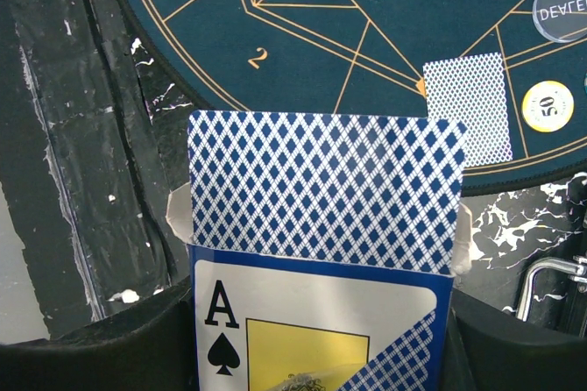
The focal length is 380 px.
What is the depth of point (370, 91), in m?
0.31
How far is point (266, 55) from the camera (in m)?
0.31
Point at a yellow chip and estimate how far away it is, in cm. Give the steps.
Pixel: (547, 100)
Edge pixels: (522, 106), (573, 106)
Apparent span = 573 - 522 = 51 px
Actual span ≈ 4.0 cm
Depth = focal length * actual span / apparent span = 380 * 4.0 / 51 = 29.8 cm
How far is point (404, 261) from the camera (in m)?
0.08
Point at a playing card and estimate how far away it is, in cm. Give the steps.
Pixel: (325, 189)
Edge pixels: (192, 264), (447, 271)
Apparent span = sqrt((447 - 192)^2 + (271 - 264)^2) = 255 px
Actual span ≈ 6.0 cm
Depth = focal length * actual span / apparent span = 380 * 6.0 / 255 = 8.9 cm
